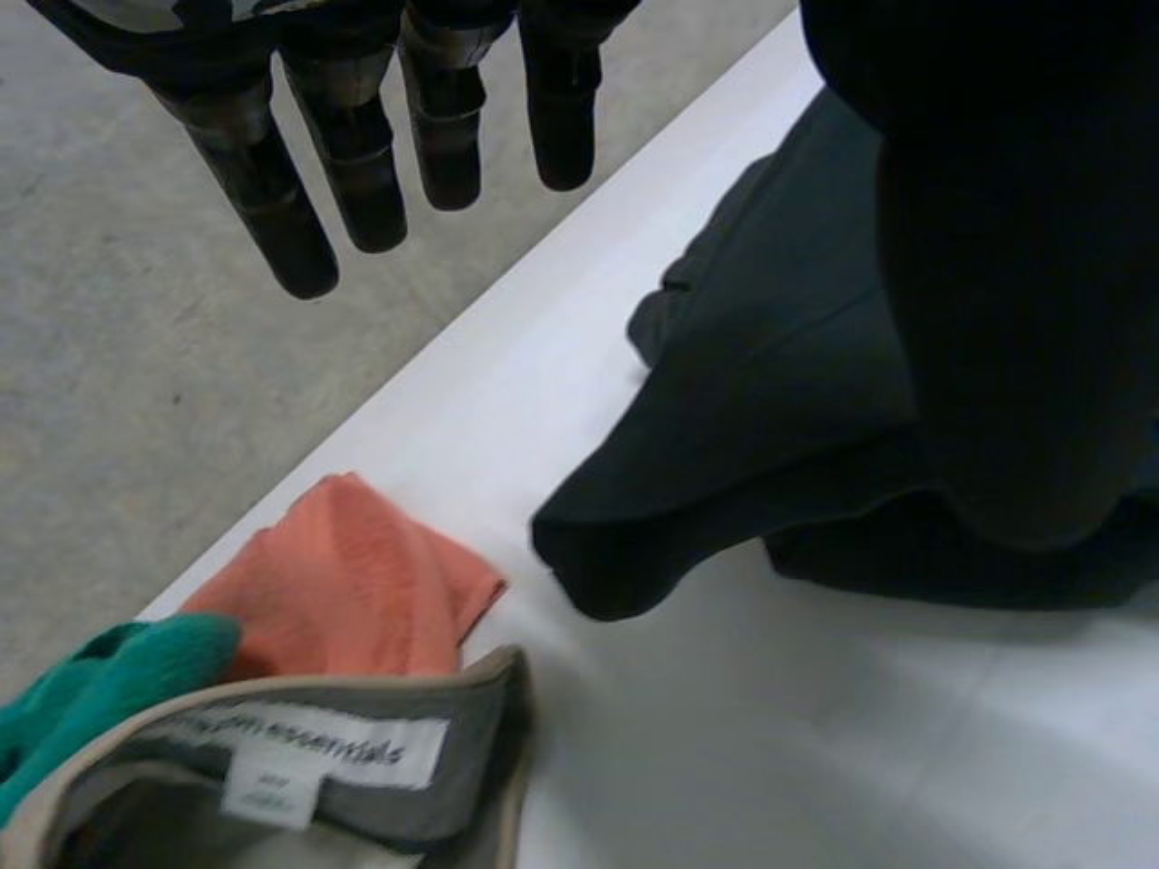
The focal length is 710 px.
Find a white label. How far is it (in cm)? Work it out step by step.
Location: (308, 741)
Edge pixels: (152, 727), (438, 756)
Size in pixels = sqrt((438 - 152)^2 + (756 - 727)^2) = 287 px
Actual size: about 6.1 cm
Distance = focal length * actual size / size in pixels = 710 * 6.1 / 287 = 15.1 cm
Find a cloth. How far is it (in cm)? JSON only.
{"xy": [348, 589], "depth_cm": 28.1}
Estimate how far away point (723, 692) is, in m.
0.182
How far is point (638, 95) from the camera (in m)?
0.717
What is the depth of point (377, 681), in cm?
16.1
